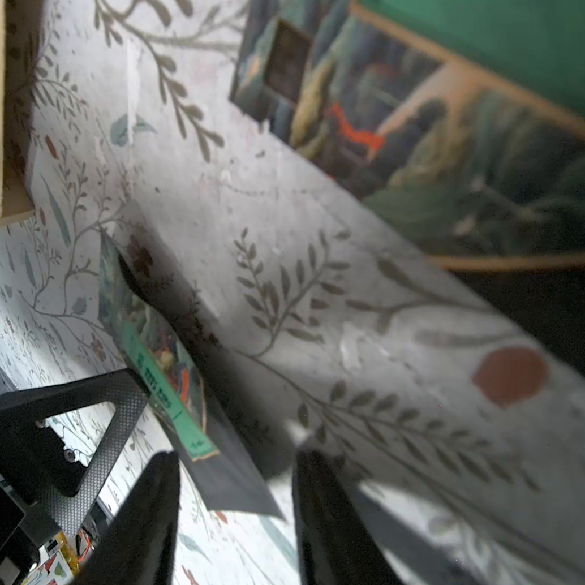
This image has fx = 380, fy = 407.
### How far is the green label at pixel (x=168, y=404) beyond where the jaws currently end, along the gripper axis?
Around 0.030 m

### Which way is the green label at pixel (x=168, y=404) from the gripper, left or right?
Left

